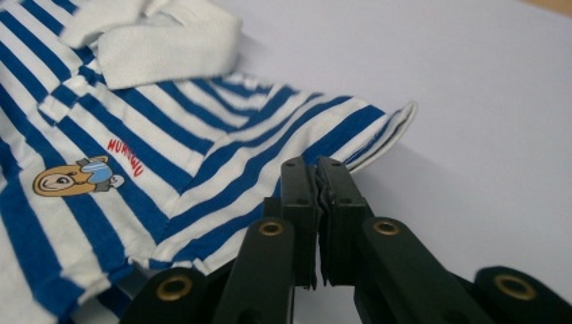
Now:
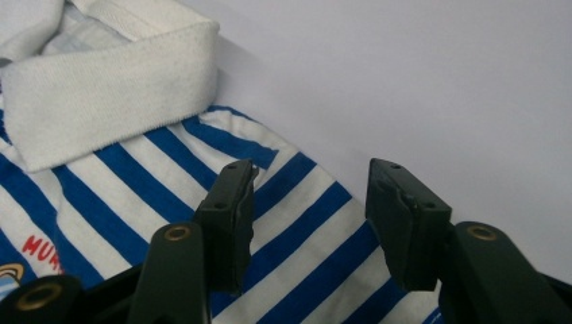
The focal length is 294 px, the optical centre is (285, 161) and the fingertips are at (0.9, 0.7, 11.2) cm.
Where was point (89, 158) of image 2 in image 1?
[152, 86]
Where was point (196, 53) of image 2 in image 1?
[226, 36]
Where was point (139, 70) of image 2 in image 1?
[189, 41]
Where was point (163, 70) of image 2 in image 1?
[204, 43]
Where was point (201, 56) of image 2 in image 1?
[229, 38]
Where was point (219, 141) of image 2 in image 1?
[235, 90]
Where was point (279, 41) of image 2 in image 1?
[282, 36]
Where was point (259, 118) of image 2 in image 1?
[263, 80]
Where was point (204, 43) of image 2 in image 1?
[232, 30]
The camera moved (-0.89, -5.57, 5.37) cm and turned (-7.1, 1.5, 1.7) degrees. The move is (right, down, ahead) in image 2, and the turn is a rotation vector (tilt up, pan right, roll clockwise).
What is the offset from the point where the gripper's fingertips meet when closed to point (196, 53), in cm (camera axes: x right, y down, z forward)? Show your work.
Same point in image 1: (226, 36)
Lens distortion: small
With the camera's turn undone = (226, 36) rotated by (7.1, -1.5, -1.7) degrees = (209, -8)
Shift in y = -8 − 53 = -61 px
Pixels from centre = -8 − 161 = -169 px
Depth = (focal length × move down − pixels from centre × move ahead) ÷ shift = (294 × (-5.57) − (-169) × 5.37) ÷ (-61) = (-1637.58 − (-907.53)) ÷ (-61) = -730.05 ÷ (-61) = 12.0 cm
Right of the camera = (x − centre x) × depth ÷ focal length = (196 − 285) × 12.0 ÷ 294 = -3.6 cm
Down from the camera = (y − centre y) × depth ÷ focal length = (53 − 161) × 12.0 ÷ 294 = -4.4 cm
From the fingertips = (right, down, depth) − fingertips = (-3.6, -4.4, 12.0) − (0.9, 0.7, 11.2) = (-4.5, -5.1, 0.8) cm
Is that point where the fingertips would close? no
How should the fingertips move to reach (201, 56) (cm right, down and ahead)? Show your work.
Same point in image 1: (229, 38)
Lens distortion: small
With the camera's turn undone = (229, 38) rotated by (7.1, -1.5, -1.7) degrees = (213, -6)
Shift in y = -6 − 56 = -62 px
Pixels from centre = -6 − 161 = -167 px
Depth = (focal length × move down − pixels from centre × move ahead) ÷ shift = (294 × (-5.57) − (-167) × 5.37) ÷ (-62) = (-1637.58 − (-896.79)) ÷ (-62) = -740.79 ÷ (-62) = 11.9 cm
Right of the camera = (x − centre x) × depth ÷ focal length = (201 − 285) × 11.9 ÷ 294 = -3.4 cm
Down from the camera = (y − centre y) × depth ÷ focal length = (56 − 161) × 11.9 ÷ 294 = -4.2 cm
From the fingertips = (right, down, depth) − fingertips = (-3.4, -4.2, 11.9) − (0.9, 0.7, 11.2) = (-4.3, -4.9, 0.7) cm
Is that point where the fingertips would close? no
